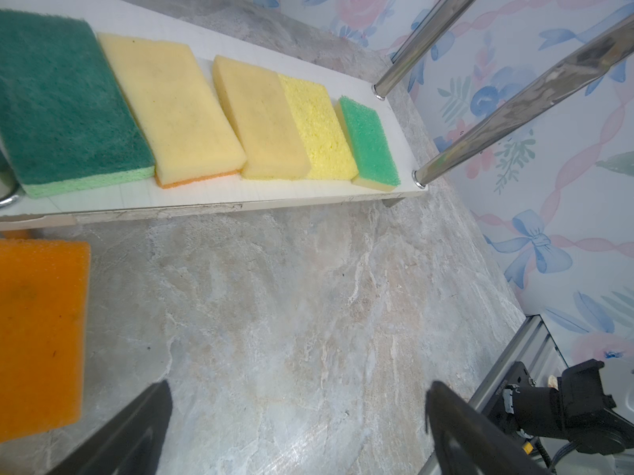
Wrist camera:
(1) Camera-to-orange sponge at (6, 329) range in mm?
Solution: 153 mm
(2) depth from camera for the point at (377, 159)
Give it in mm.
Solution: 345 mm
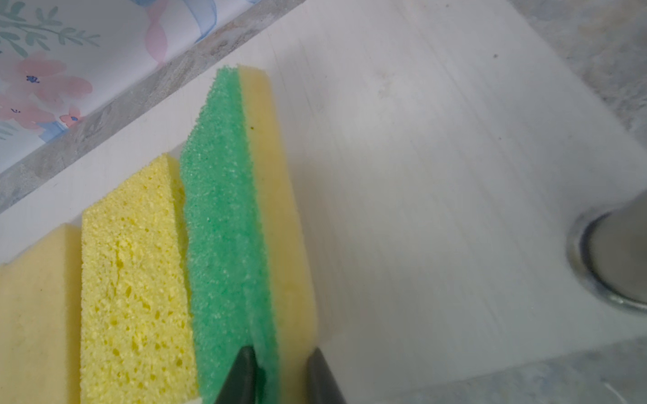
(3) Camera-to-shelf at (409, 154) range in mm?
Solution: 138 mm
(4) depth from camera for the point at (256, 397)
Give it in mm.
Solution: 82 mm
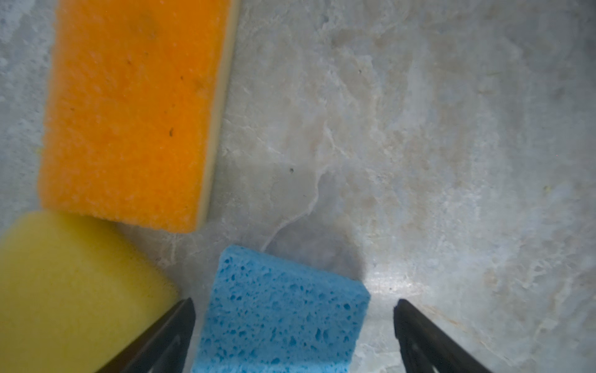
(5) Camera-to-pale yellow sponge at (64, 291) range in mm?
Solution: 87 mm
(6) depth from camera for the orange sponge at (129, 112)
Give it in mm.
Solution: 91 mm
